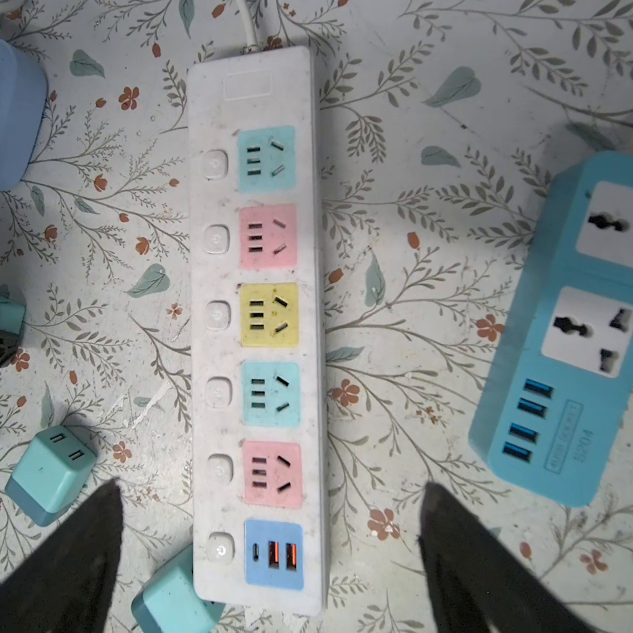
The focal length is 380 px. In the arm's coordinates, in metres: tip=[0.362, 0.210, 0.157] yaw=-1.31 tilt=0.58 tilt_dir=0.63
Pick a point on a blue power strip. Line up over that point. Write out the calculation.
Blue power strip: pixel (620, 209)
Where the gripper would land: (315, 401)
Error right in the image ≈ 0.147 m
Error up in the image ≈ 0.092 m
Image right, in the arm's axes = (cos(yaw), sin(yaw)) = (cos(-1.31), sin(-1.31)) = (0.258, -0.966)
Image up, in the arm's axes = (-sin(yaw), cos(yaw)) = (0.966, 0.258)
Move = error right × image right + error up × image up = 0.147 × (0.258, -0.966) + 0.092 × (0.966, 0.258) = (0.127, -0.118) m
Goal = tip + move = (0.362, 0.210) + (0.127, -0.118) = (0.489, 0.092) m
Length of the move = √(0.127² + (-0.118)²) = 0.173 m
Lined up to begin with (within 0.02 m)? 0.173 ≥ 0.02, so no
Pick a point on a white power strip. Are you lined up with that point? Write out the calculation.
White power strip: pixel (256, 202)
Where the gripper would land: (315, 401)
Error right in the image ≈ -0.033 m
Error up in the image ≈ 0.106 m
Image right, in the arm's axes = (cos(yaw), sin(yaw)) = (cos(-1.31), sin(-1.31)) = (0.258, -0.966)
Image up, in the arm's axes = (-sin(yaw), cos(yaw)) = (0.966, 0.258)
Move = error right × image right + error up × image up = -0.033 × (0.258, -0.966) + 0.106 × (0.966, 0.258) = (0.094, 0.059) m
Goal = tip + move = (0.362, 0.210) + (0.094, 0.059) = (0.456, 0.269) m
Length of the move = √(0.094² + 0.059²) = 0.111 m
Lined up (within 0.02 m)? 0.111 ≥ 0.02, so no
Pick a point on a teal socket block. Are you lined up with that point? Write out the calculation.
Teal socket block: pixel (52, 473)
Where the gripper would land: (315, 401)
Error right in the image ≈ -0.175 m
Error up in the image ≈ -0.053 m
Image right, in the arm's axes = (cos(yaw), sin(yaw)) = (cos(-1.31), sin(-1.31)) = (0.258, -0.966)
Image up, in the arm's axes = (-sin(yaw), cos(yaw)) = (0.966, 0.258)
Move = error right × image right + error up × image up = -0.175 × (0.258, -0.966) + (-0.053) × (0.966, 0.258) = (-0.096, 0.155) m
Goal = tip + move = (0.362, 0.210) + (-0.096, 0.155) = (0.266, 0.365) m
Length of the move = √((-0.096)² + 0.155²) = 0.182 m
Lined up (within 0.02 m)? 0.182 ≥ 0.02, so no
